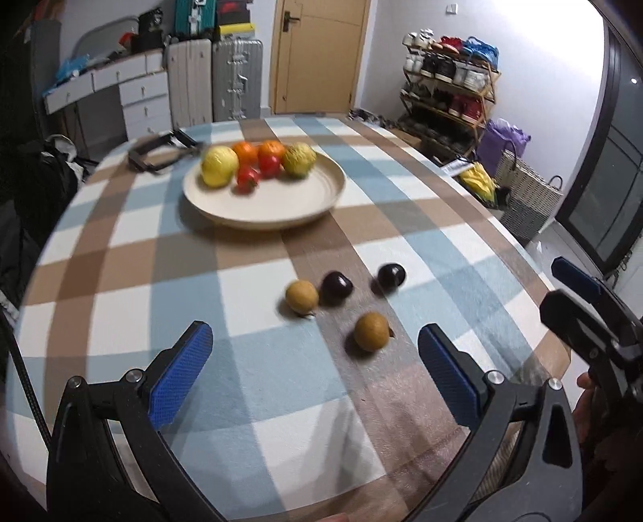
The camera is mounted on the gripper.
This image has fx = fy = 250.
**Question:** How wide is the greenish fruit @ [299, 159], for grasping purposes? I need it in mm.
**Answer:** 42

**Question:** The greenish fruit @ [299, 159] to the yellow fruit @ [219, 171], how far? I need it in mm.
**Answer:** 100

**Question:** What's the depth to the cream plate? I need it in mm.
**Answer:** 271

